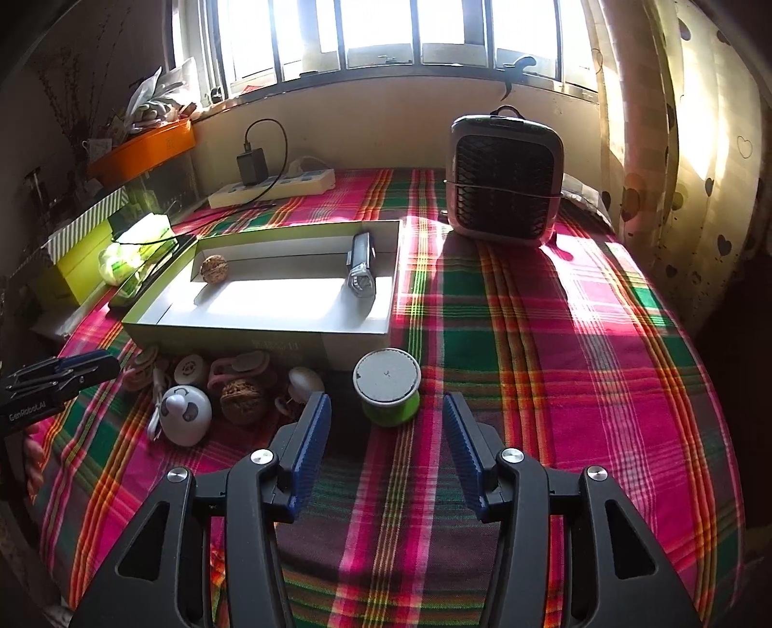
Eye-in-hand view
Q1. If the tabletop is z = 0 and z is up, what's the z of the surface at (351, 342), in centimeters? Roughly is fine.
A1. 3 centimeters.

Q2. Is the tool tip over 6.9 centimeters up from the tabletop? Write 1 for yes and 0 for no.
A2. 0.

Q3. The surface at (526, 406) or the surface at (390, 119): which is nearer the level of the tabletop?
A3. The surface at (526, 406).

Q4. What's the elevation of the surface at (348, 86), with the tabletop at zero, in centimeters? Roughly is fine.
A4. 18 centimeters.

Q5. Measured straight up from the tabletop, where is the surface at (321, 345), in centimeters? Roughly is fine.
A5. 3 centimeters.

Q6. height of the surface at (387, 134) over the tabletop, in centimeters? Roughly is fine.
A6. 7 centimeters.

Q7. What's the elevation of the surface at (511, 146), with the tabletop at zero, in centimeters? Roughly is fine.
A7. 11 centimeters.

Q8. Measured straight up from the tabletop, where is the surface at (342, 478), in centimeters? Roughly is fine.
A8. 0 centimeters.

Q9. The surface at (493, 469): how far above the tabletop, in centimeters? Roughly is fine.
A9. 7 centimeters.

